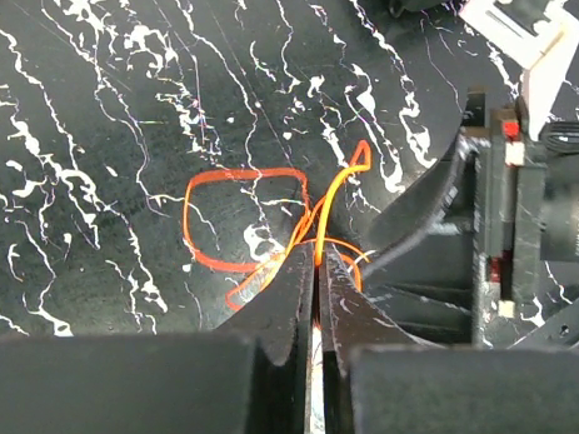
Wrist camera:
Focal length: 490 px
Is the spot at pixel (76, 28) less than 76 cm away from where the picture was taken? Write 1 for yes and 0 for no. 1
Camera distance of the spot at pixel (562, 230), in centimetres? 20.8 cm
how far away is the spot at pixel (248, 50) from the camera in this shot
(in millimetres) 419 mm
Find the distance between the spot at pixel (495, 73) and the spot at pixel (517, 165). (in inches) 12.2 in
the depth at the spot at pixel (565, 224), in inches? 8.1 in
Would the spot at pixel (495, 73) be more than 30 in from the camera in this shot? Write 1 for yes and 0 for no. 0
